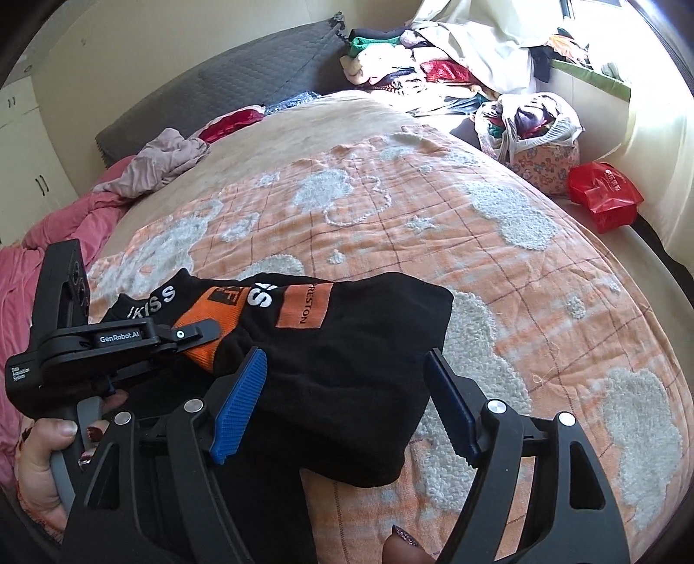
Between the spot at (317, 233) and the spot at (431, 490), the one closer to the camera is the spot at (431, 490).
The z-distance from the camera to the spot at (568, 276) is eighteen centimetres.
Comparing how far the spot at (235, 340) and the spot at (288, 499) are from the camera, the farther is the spot at (235, 340).
The z-distance from the camera to the spot at (229, 436) is seven centimetres.
Looking through the camera, the spot at (559, 233) is about twenty-one centimetres away.
